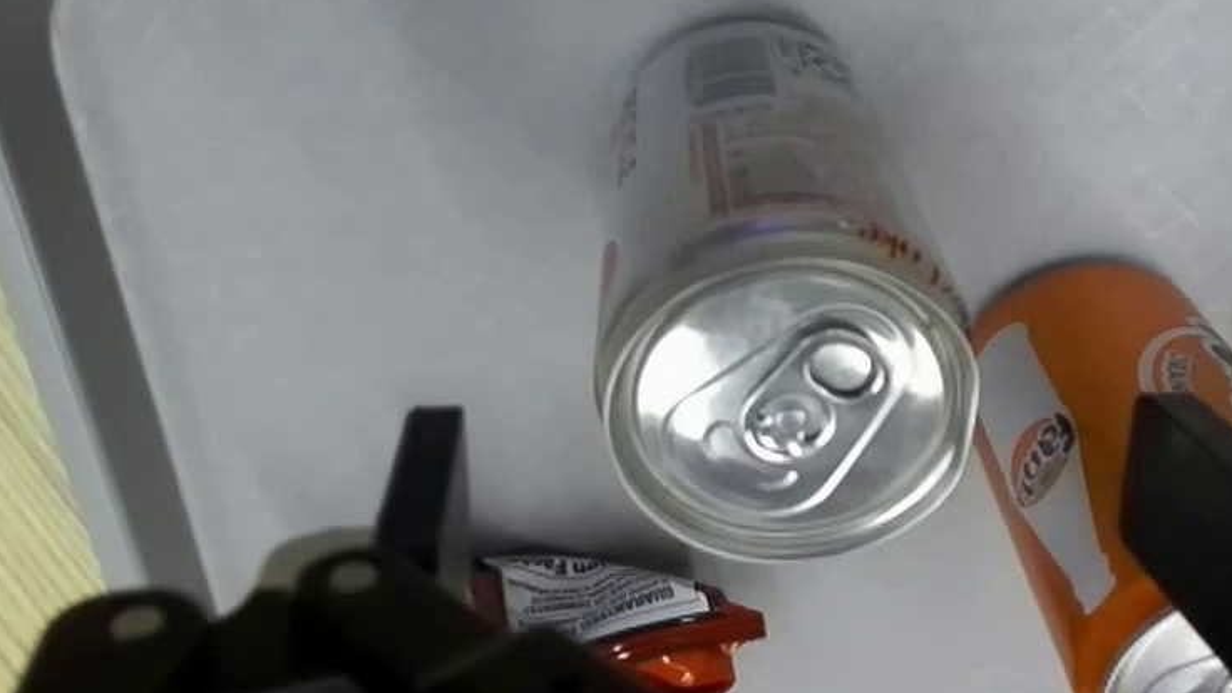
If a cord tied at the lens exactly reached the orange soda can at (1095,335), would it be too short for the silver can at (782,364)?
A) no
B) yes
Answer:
A)
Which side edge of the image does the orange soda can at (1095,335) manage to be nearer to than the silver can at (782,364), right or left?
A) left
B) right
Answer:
B)
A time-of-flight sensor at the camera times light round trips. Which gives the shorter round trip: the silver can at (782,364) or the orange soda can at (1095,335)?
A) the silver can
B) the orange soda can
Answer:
A)
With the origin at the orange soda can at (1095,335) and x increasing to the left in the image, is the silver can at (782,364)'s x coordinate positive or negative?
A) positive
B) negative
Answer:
A)
